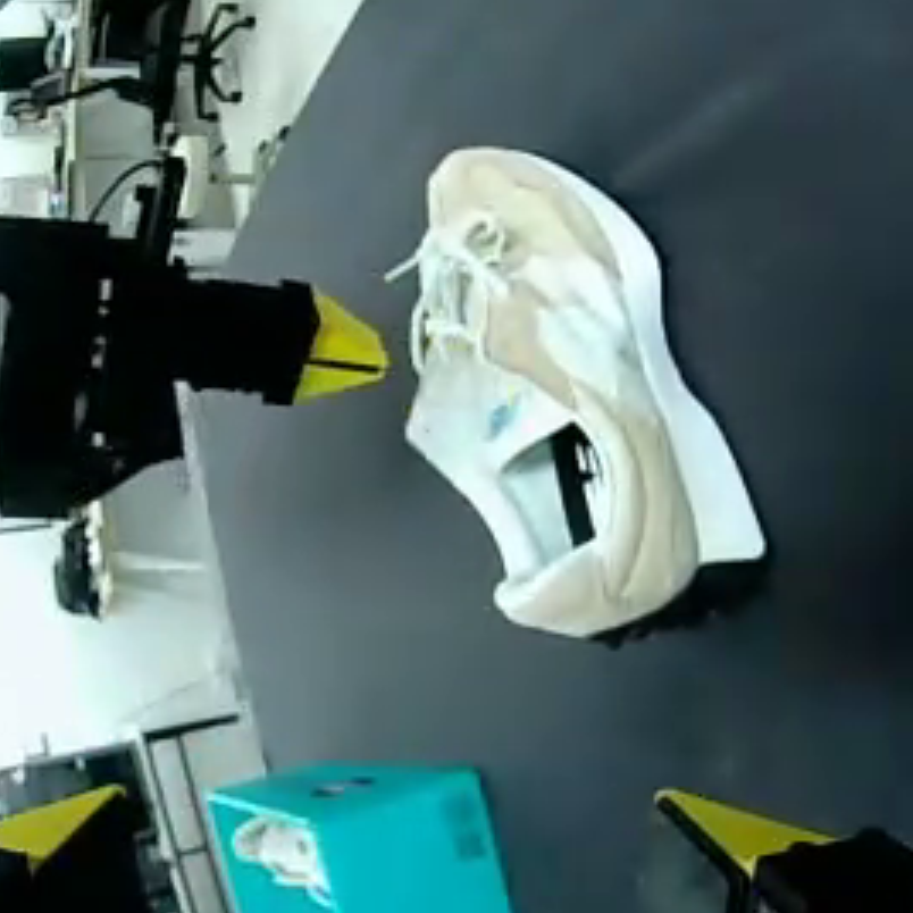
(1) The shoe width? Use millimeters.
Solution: 133 millimetres
